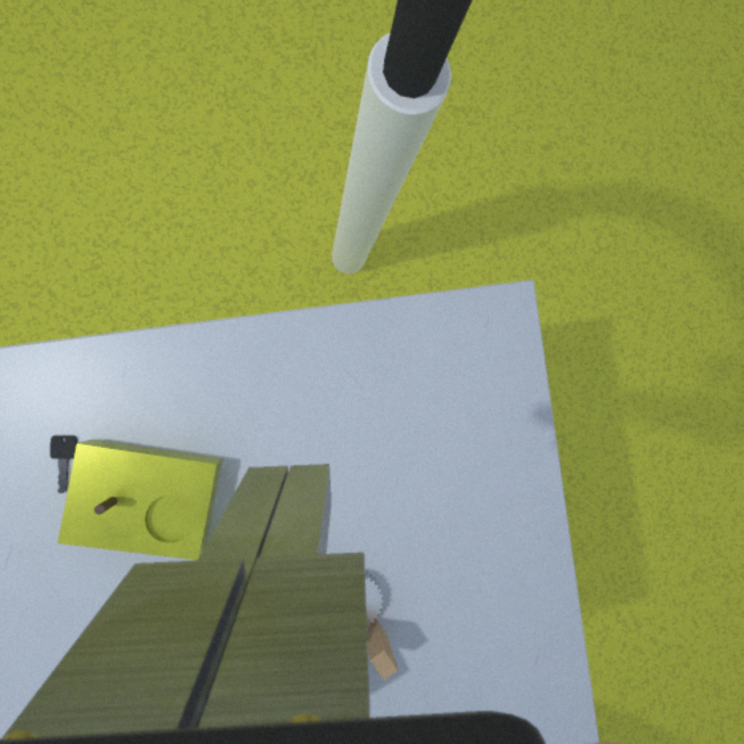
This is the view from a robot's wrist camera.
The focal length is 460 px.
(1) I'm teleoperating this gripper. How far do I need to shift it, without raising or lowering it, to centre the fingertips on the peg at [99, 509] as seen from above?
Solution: 0.193 m
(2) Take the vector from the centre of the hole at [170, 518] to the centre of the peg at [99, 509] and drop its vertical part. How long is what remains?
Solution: 0.055 m
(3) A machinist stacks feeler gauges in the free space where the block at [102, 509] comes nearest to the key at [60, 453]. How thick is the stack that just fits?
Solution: 0.011 m
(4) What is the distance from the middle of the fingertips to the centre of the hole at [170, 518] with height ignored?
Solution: 0.158 m
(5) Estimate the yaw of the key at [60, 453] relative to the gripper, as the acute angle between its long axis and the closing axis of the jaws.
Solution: 85 deg
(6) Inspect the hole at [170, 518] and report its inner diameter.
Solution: 0.046 m
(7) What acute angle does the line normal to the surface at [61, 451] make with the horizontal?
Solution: 90 deg
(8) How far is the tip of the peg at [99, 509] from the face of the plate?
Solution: 0.028 m
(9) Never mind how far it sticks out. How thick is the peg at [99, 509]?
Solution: 0.009 m
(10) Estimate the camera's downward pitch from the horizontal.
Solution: 82 deg
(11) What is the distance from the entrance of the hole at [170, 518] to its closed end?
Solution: 0.006 m
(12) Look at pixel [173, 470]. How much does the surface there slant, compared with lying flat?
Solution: 0 deg
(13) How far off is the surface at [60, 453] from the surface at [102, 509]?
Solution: 0.092 m
